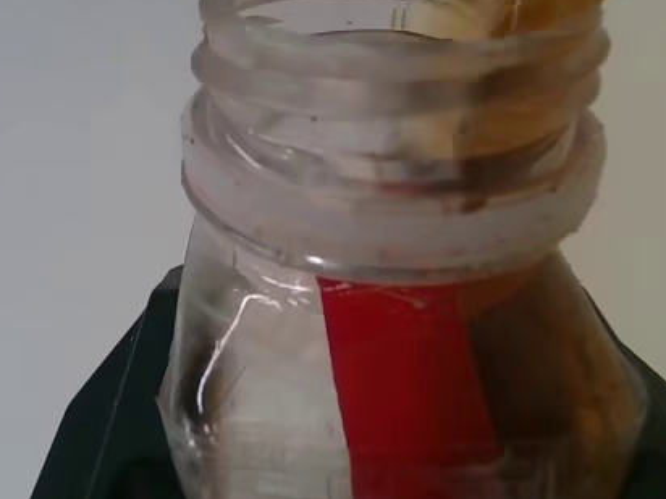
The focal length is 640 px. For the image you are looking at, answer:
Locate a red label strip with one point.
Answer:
(403, 422)

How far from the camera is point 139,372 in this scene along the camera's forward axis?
0.230 ft

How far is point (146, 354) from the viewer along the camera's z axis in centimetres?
7.1

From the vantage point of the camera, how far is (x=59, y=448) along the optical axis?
6.5 cm

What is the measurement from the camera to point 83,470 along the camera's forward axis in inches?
2.40

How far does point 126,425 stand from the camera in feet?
0.211

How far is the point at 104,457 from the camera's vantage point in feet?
0.201
